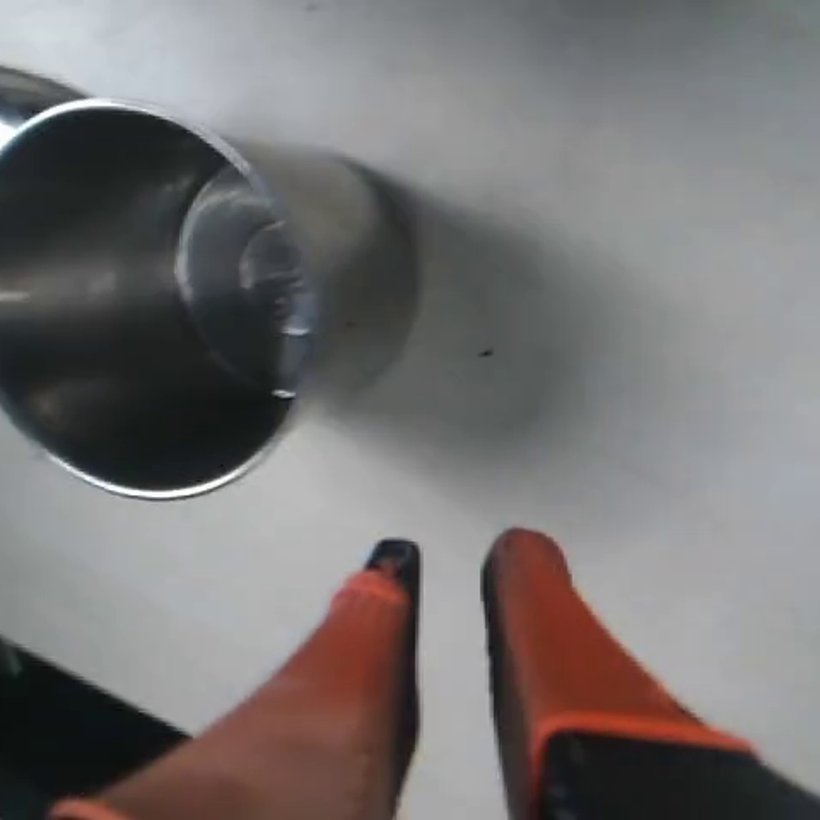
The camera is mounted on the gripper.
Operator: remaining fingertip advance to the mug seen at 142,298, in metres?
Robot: ~0.123 m
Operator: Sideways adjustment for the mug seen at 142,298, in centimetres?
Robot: left by 8.6 cm
